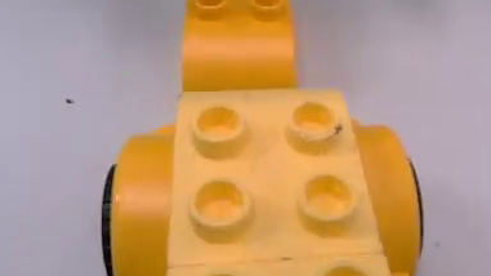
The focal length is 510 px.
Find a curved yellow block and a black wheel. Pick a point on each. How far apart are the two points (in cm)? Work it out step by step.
Curved yellow block: at (392, 185), depth ≈ 9.4 cm
Black wheel: at (108, 191), depth ≈ 9.7 cm
Offset across the image ≈ 5.4 cm
Depth offset = 9.7 - 9.4 = 0.3 cm
Total distance = sqrt(offset across the image^2 + depth offset^2) = sqrt(5.4^2 + 0.3^2) = 5.4 cm
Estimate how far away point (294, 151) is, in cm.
8.7
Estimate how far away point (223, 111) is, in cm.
9.2
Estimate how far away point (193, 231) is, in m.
0.07
